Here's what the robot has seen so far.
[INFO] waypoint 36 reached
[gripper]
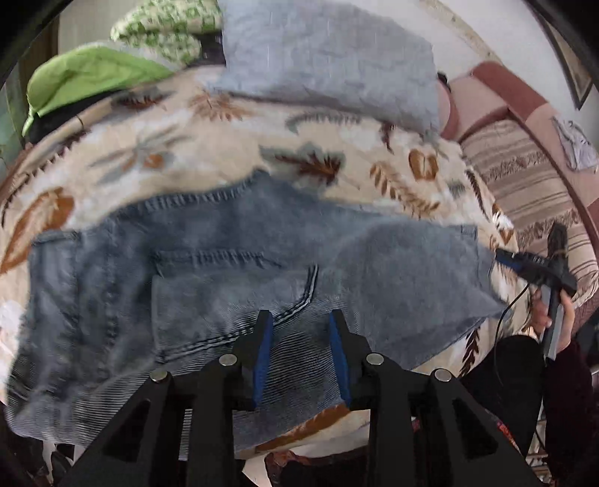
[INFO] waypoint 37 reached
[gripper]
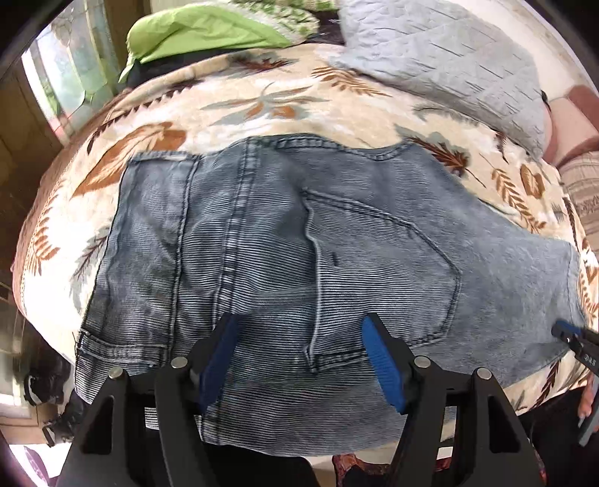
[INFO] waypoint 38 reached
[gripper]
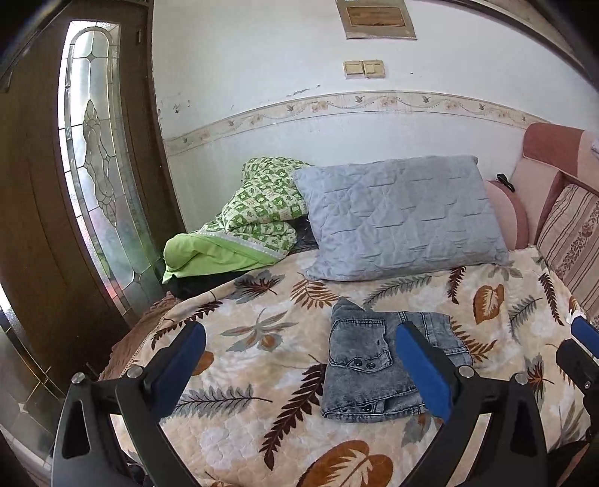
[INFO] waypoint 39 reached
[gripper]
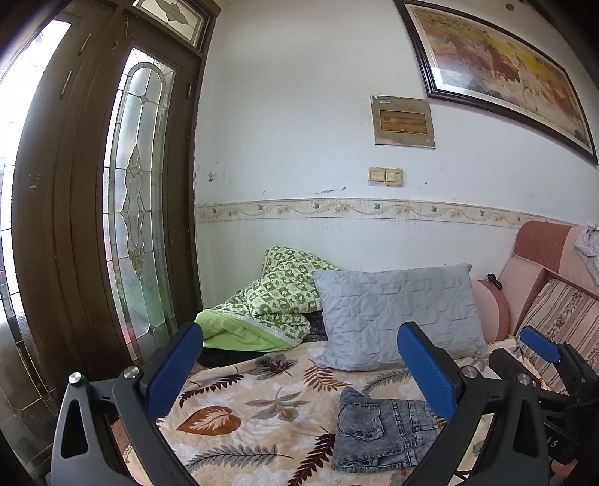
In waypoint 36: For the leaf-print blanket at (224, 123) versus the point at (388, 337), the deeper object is the leaf-print blanket at (224, 123).
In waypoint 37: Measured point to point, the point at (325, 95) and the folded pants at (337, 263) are 11.4 in apart.
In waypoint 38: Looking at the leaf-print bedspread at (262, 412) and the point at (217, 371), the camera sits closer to the leaf-print bedspread at (262, 412).
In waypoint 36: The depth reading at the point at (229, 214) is 8.4 in.
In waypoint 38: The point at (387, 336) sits 14.6 in from the camera.
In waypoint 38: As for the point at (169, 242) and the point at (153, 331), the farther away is the point at (169, 242).
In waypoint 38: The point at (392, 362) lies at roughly 12.3 in from the camera.
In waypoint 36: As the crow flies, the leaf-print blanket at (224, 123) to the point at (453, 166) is 25.9 in.
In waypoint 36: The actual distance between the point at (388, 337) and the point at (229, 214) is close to 7.6 in.
